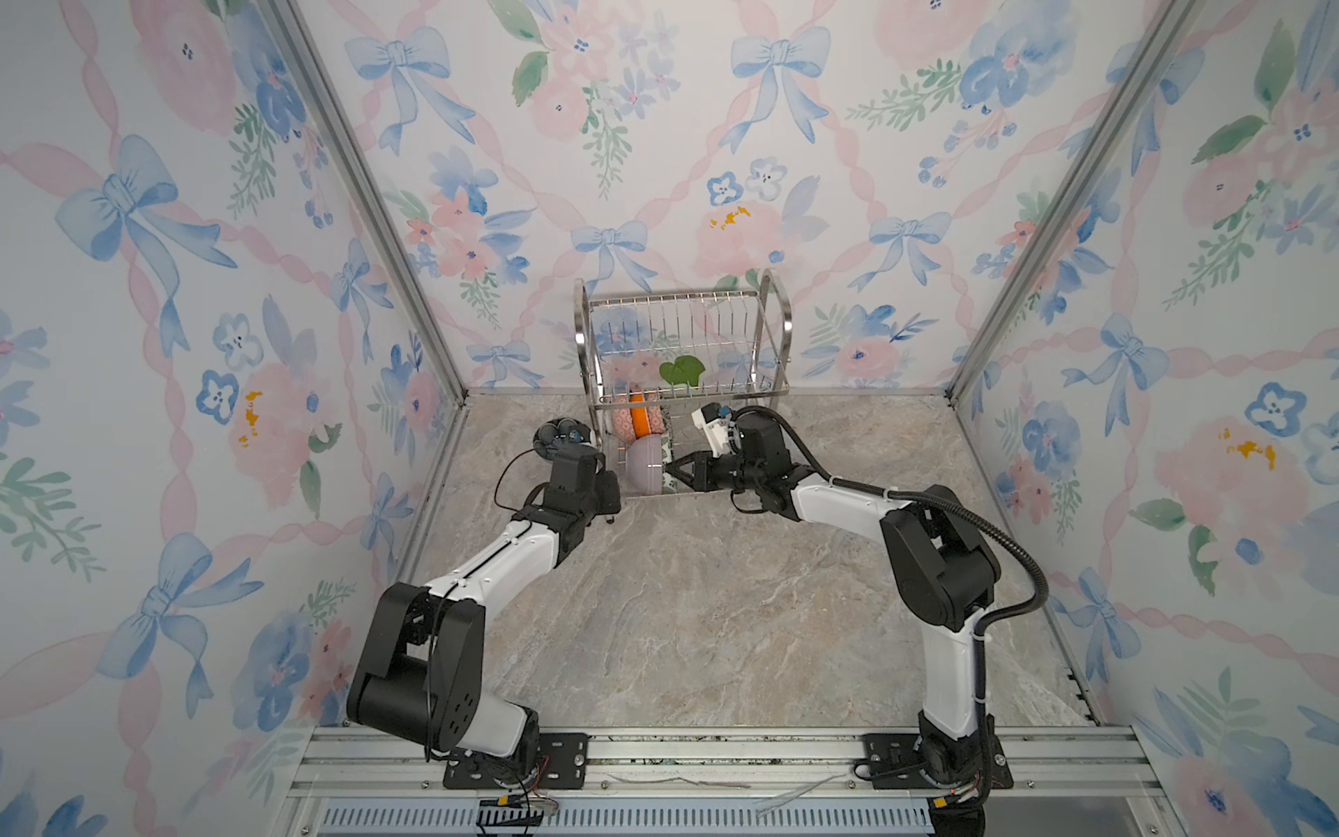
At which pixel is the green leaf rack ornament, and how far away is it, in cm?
(687, 370), 88.5 cm
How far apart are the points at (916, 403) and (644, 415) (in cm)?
66.0
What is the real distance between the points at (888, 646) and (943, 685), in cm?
25.0
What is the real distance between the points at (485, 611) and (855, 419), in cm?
94.8
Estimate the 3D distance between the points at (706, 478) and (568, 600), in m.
0.328
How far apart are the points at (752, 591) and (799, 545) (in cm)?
13.5
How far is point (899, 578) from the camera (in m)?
0.577
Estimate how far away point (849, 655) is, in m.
0.858
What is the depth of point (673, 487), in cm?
94.5
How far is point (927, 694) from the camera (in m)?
0.662
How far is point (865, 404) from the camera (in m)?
1.215
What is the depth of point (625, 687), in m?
0.823
